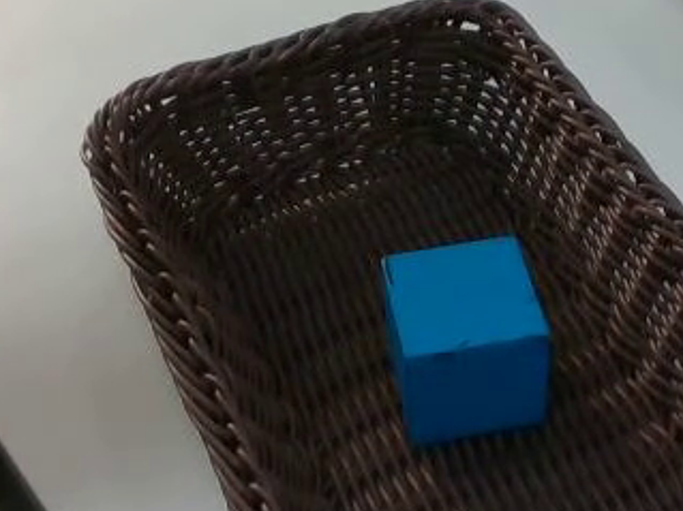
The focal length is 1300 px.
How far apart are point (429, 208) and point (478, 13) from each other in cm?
8.7

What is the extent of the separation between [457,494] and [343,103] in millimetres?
196

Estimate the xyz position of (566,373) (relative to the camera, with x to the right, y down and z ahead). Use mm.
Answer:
(85, 44, 488)

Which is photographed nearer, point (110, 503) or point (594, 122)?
point (110, 503)

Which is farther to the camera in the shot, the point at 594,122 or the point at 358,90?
the point at 358,90

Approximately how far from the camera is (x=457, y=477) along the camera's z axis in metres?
0.46

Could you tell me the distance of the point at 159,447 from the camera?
49.2cm

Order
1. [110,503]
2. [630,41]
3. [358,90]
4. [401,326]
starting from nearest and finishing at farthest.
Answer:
[401,326]
[110,503]
[358,90]
[630,41]

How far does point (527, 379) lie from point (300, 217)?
15.0 centimetres

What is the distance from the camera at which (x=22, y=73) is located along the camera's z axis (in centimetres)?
66.2

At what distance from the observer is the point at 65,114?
63.8 centimetres

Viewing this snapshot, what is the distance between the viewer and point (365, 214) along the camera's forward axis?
558 millimetres

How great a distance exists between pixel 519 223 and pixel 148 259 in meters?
0.16

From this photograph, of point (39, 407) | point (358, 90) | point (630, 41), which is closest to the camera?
point (39, 407)

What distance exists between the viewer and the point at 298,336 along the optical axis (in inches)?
20.23

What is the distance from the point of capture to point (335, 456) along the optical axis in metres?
0.47

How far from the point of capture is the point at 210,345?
1.504 ft

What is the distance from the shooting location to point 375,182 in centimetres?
57.3

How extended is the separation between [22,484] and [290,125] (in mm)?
189

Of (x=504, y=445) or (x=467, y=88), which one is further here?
(x=467, y=88)

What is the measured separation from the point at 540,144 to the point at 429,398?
0.14 meters

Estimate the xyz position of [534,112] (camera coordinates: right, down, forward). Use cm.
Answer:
(8.0, -5.9, 54.0)

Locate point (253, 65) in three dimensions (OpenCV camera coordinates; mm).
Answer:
(-37, -80, 552)
